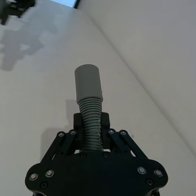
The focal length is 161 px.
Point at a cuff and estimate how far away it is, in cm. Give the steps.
Position in the image: (88, 83)
Endpoints: (75, 85), (100, 82)
Span in pixels = √((100 − 75)² + (85 − 82)²) = 25 px
Physical span ≈ 2.9 cm
Depth = focal length × physical span / span in pixels = 161 × 2.9 / 25 = 18.7 cm
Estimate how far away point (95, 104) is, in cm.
17.0
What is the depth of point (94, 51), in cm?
48.6
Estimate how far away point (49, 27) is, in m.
0.48
